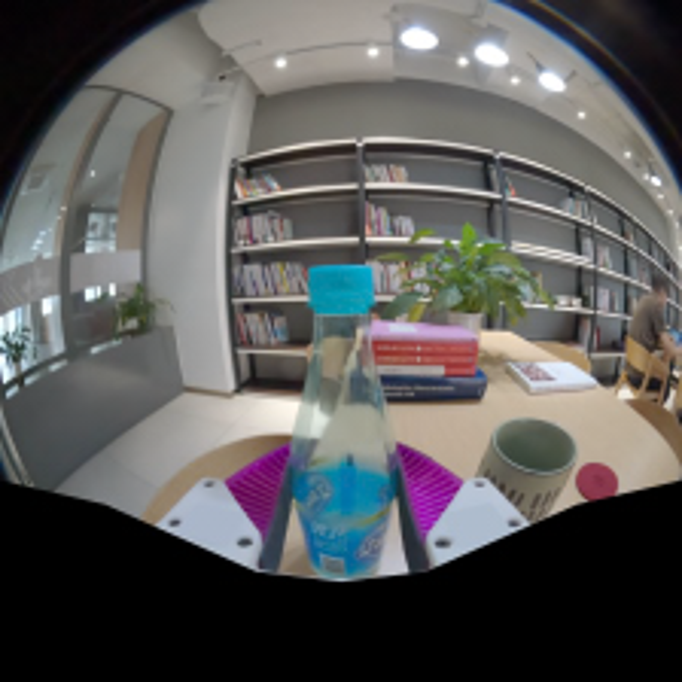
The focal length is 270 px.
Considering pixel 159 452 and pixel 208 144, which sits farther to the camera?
pixel 208 144

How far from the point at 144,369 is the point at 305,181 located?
2.043m

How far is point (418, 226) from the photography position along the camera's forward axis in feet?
6.311

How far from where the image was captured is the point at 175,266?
1943 mm

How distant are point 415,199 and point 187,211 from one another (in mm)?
1928

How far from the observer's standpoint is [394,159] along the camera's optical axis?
5.918 ft

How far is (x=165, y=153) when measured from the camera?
5.528 ft

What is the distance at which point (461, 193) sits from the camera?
1584mm

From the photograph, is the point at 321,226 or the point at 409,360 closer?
the point at 409,360

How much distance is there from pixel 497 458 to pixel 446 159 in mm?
2355

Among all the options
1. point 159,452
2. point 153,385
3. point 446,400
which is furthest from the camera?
point 153,385

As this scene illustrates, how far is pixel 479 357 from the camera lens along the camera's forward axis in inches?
27.43

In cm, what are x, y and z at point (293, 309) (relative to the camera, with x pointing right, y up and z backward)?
(-41.1, 26.4, -223.0)

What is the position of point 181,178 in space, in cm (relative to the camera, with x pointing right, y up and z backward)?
(-147.2, 148.1, -173.8)

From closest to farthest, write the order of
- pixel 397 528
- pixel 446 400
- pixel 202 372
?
pixel 397 528
pixel 446 400
pixel 202 372

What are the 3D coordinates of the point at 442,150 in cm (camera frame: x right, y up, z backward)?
(79.6, 149.6, -158.3)

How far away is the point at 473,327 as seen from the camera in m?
0.654

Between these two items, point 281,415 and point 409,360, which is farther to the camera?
point 281,415

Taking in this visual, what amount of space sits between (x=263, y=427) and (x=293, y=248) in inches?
55.92

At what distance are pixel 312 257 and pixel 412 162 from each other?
118.4cm

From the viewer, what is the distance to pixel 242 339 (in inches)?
87.24

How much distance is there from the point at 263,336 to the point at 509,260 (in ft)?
6.300

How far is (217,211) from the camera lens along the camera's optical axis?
177.3cm
